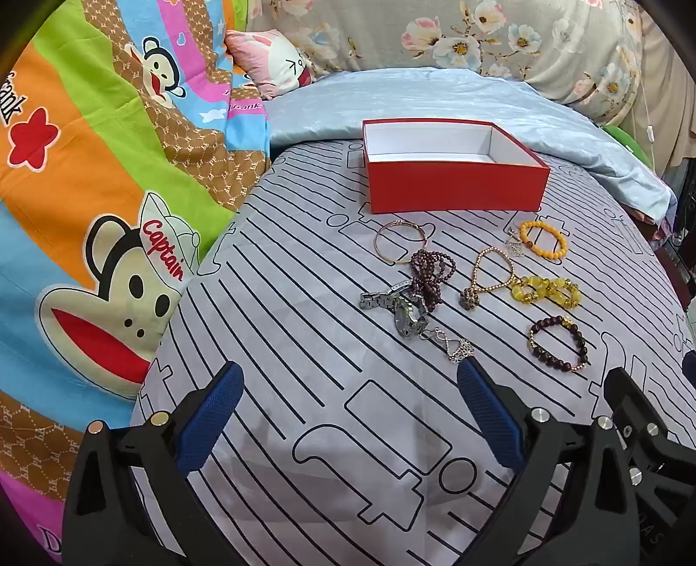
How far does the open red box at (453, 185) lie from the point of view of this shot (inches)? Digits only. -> 10.5
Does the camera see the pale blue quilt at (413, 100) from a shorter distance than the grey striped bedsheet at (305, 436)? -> nope
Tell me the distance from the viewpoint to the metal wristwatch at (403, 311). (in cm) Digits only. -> 20.7
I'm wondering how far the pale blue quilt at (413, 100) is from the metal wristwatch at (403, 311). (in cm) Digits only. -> 60.8
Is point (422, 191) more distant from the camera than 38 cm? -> nope
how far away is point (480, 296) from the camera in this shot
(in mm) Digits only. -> 216
